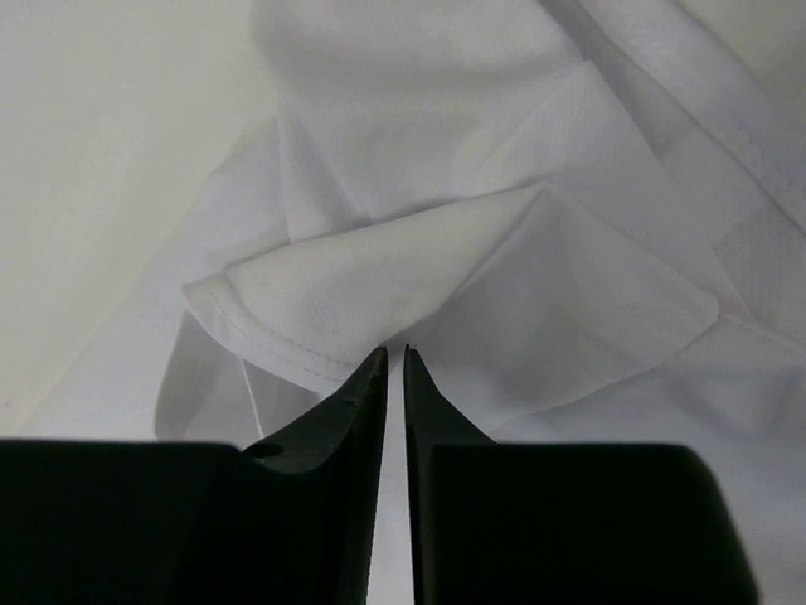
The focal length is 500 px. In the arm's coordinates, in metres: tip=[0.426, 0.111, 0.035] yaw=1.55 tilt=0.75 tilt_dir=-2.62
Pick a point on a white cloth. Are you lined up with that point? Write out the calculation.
White cloth: at (529, 277)
Going straight down, the gripper lands at: (418, 345)
Error right in the image ≈ 0.037 m
Error up in the image ≈ 0.028 m
Image right, in the arm's axes = (cos(yaw), sin(yaw)) = (cos(1.55), sin(1.55)) = (0.021, 1.000)
Image up, in the arm's axes = (-sin(yaw), cos(yaw)) = (-1.000, 0.021)
Move = error right × image right + error up × image up = 0.037 × (0.021, 1.000) + 0.028 × (-1.000, 0.021) = (-0.027, 0.038) m
Target = tip + move = (0.426, 0.111) + (-0.027, 0.038) = (0.399, 0.149) m
Length of the move = √((-0.027)² + 0.038²) = 0.047 m
Lined up (within 0.02 m)? 0.047 ≥ 0.02, so no
